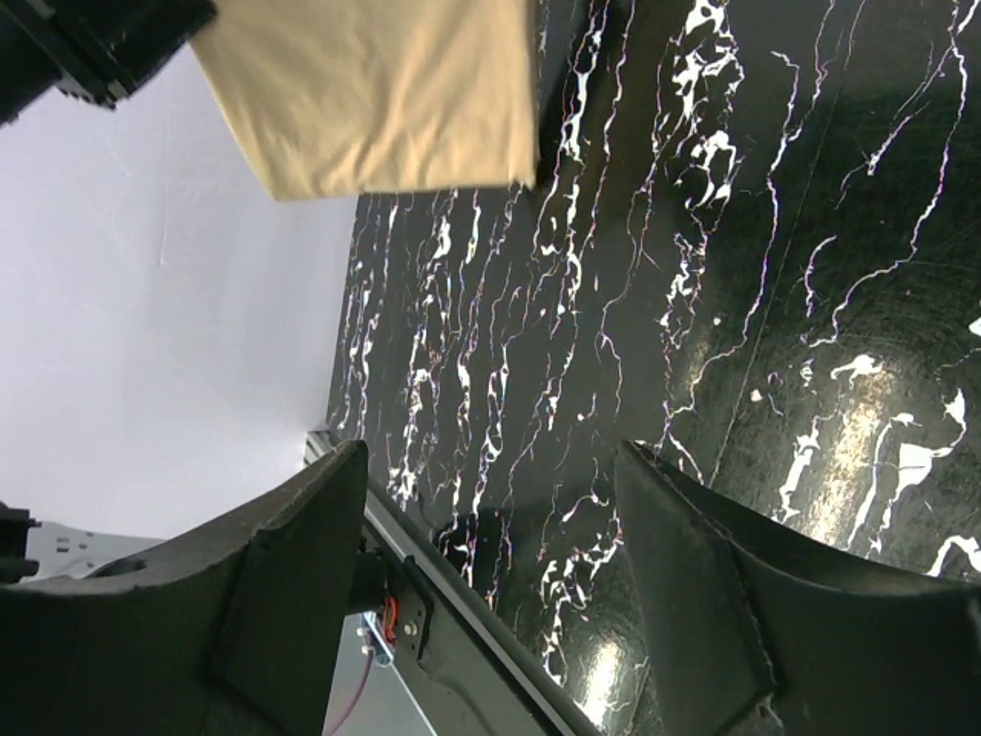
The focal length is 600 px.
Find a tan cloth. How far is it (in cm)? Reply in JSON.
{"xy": [345, 95], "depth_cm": 41.1}
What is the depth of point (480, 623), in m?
0.530
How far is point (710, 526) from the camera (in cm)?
9.0
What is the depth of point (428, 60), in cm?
39.7
